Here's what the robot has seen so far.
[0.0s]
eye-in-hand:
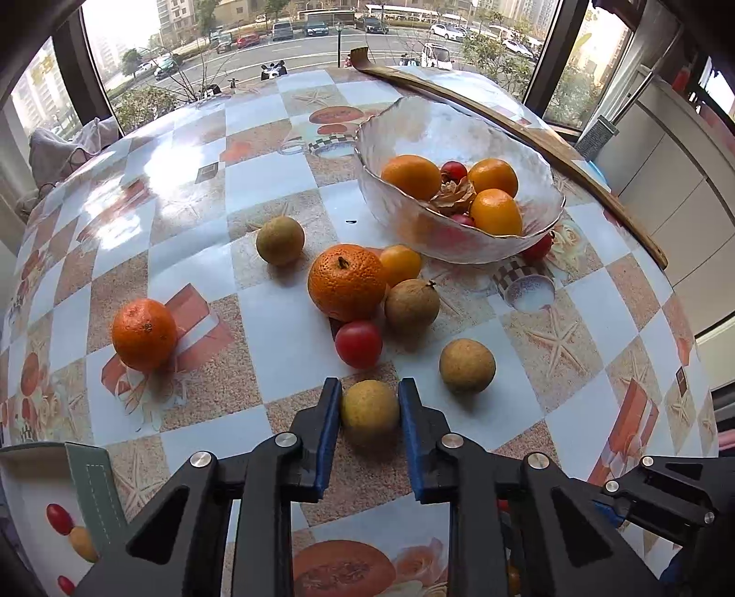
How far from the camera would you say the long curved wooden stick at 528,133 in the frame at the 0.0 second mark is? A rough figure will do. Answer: 220 mm
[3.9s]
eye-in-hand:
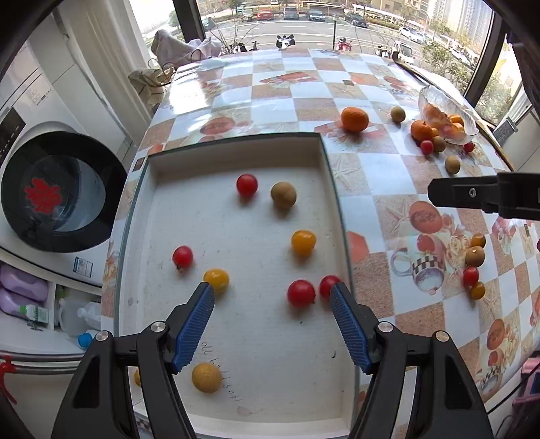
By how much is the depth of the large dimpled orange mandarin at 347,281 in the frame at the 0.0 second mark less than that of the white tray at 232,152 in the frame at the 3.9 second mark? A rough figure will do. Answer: 104 mm
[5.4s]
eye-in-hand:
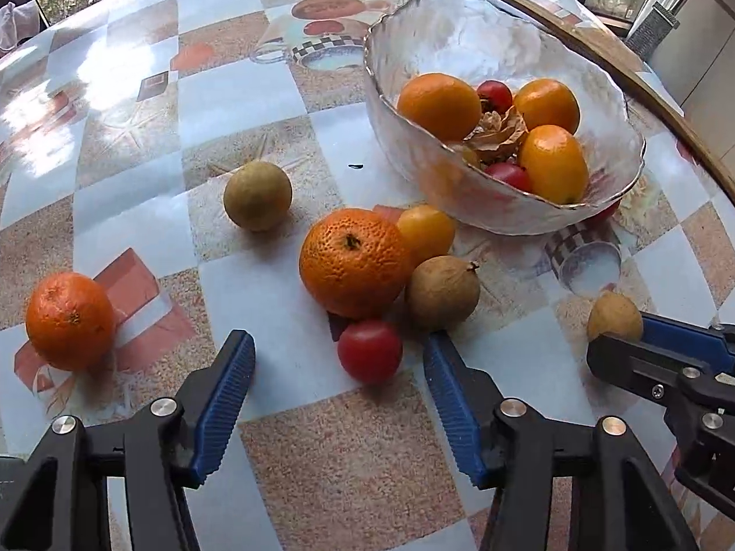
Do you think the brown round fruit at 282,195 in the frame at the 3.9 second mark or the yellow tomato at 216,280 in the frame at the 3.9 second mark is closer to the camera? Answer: the yellow tomato
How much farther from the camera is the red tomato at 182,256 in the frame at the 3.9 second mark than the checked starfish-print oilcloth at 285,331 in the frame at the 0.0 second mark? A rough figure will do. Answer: 37 mm
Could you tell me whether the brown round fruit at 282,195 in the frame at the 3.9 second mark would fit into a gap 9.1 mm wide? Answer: no
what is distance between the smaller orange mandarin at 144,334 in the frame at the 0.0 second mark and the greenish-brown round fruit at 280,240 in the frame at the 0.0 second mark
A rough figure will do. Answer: 86 mm
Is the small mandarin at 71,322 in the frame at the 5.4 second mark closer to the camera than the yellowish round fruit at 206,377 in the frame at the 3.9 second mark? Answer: yes
